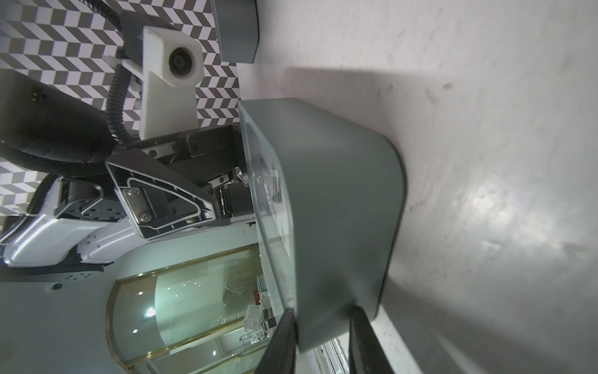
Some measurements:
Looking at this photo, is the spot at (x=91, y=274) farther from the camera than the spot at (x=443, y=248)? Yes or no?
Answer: Yes
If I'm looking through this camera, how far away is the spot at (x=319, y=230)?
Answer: Measured from the camera, the spot at (x=319, y=230) is 6.8 cm away.
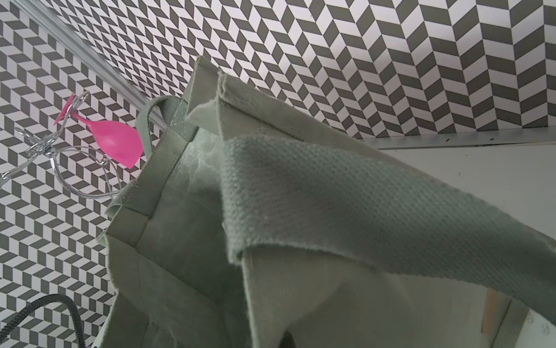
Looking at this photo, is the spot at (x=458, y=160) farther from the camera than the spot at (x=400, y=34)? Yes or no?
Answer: Yes
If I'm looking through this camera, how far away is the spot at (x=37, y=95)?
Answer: Measured from the camera, the spot at (x=37, y=95) is 66.8 cm away.
